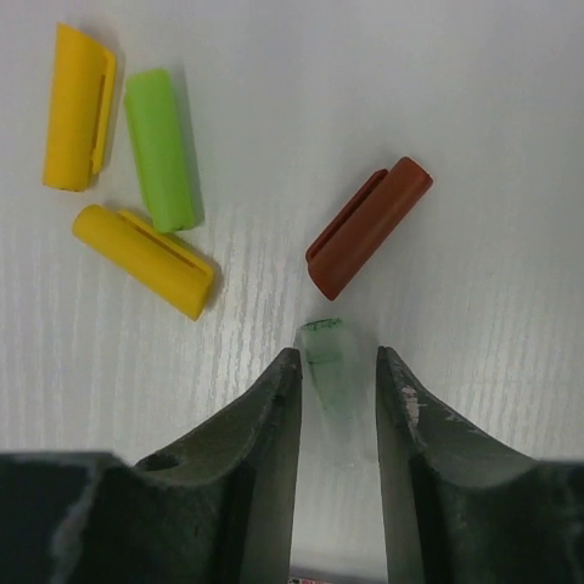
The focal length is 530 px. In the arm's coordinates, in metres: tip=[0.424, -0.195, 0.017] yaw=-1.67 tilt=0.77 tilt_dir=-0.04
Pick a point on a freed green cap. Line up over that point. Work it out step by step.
Freed green cap: pixel (152, 116)
Going straight down, the gripper lands at: (338, 358)
Offset right in the image ~ -0.048 m
Offset up in the image ~ 0.066 m
Image right, in the arm's axes = (cos(yaw), sin(yaw)) = (cos(-1.67), sin(-1.67)) = (-0.099, -0.995)
Image up, in the arm's axes = (-sin(yaw), cos(yaw)) = (0.995, -0.099)
Move = offset right * image right + offset up * image up = -0.048 * (-0.099, -0.995) + 0.066 * (0.995, -0.099) = (0.070, 0.041) m
New position = tip + move = (0.424, -0.195) + (0.070, 0.041) = (0.494, -0.154) m
Length of the move = sqrt(0.070**2 + 0.041**2) = 0.081 m
Lined up before the move (within 0.02 m)? 0.081 >= 0.02, so no
